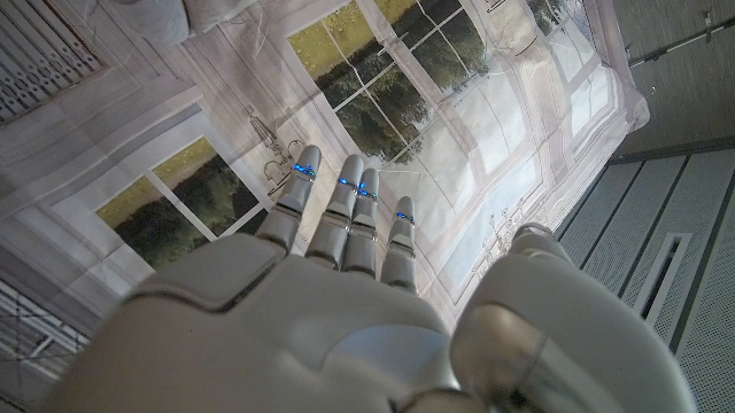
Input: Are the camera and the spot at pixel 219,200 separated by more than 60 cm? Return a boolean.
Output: False
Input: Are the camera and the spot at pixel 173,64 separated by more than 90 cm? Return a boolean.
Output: False
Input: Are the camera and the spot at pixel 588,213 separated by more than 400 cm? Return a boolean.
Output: False
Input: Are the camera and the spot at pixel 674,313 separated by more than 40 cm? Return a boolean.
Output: True
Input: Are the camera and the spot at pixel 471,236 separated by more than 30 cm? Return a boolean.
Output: True
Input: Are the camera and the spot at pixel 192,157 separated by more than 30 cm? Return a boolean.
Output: True
